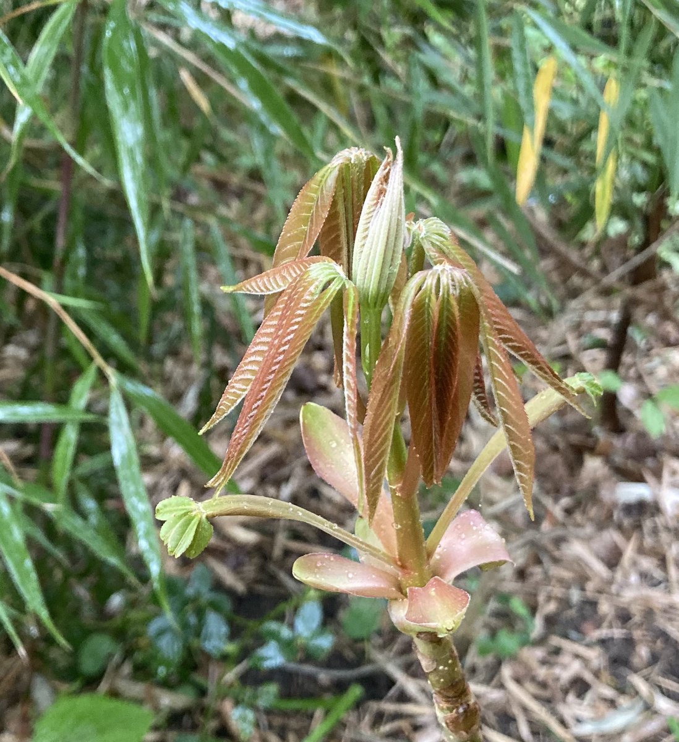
**From where this photo was taken, how far away is the plant stem at (407, 511)?
Options: 0.166 meters | 0.326 meters**
0.326 meters

**Of the point at (437, 552) and the yellowing grass blade at (609, 162), which lies nearer to the camera?
Options: the yellowing grass blade at (609, 162) | the point at (437, 552)**
the point at (437, 552)

**i need the depth for the green leaflet at (135, 490)
Options: 0.584 meters | 1.158 meters**
0.584 meters

**Please tell me the depth of the palmate compound leaf at (279, 357) as seen from the camera.
Options: 1.164 meters | 0.139 meters | 0.573 meters | 0.282 meters**
0.282 meters

**Can you tell how far the point at (355, 158) is from the camera?
Options: 1.175 meters | 0.298 meters | 0.591 meters**
0.298 meters

**Judging from the image, how far is the green leaflet at (135, 490) from the plant stem at (407, 511)?
Options: 0.302 meters | 0.180 meters**
0.302 meters

**the camera and the point at (341, 232) more than 0.4 meters apart?
Options: No | Yes**
No

